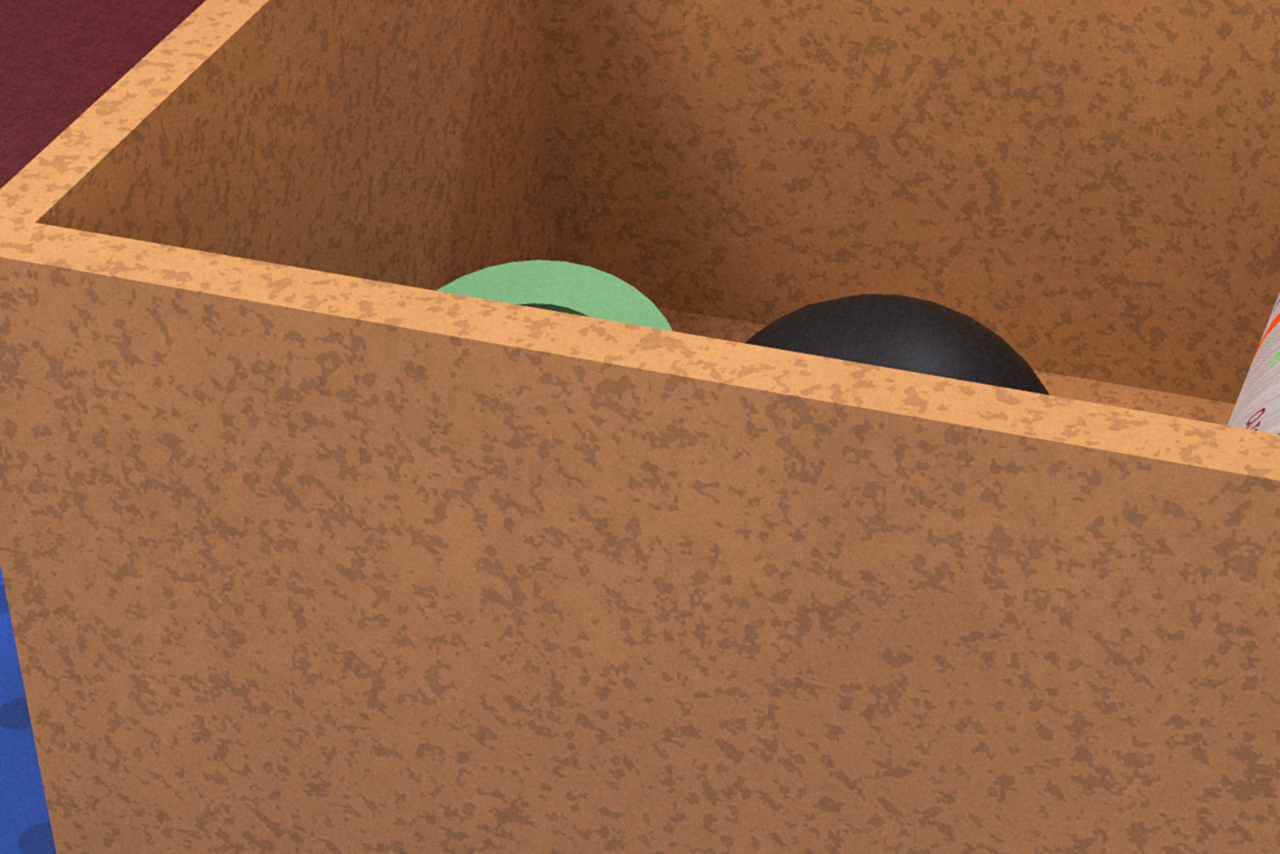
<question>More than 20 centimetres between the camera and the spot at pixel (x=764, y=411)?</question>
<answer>Yes.</answer>
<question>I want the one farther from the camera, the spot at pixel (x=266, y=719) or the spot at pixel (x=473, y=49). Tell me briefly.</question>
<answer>Looks like the spot at pixel (x=473, y=49).</answer>
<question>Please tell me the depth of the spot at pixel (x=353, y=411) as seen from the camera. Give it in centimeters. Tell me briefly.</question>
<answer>Close to 40.3 centimetres.</answer>
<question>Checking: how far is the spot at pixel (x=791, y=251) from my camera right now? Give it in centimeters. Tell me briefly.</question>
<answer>The depth is 59.6 centimetres.</answer>
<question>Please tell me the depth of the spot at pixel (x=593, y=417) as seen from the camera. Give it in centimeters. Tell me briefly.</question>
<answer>It's about 38.9 centimetres away.</answer>
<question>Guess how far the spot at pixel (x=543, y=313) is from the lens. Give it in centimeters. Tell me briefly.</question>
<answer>Maybe 39.3 centimetres.</answer>
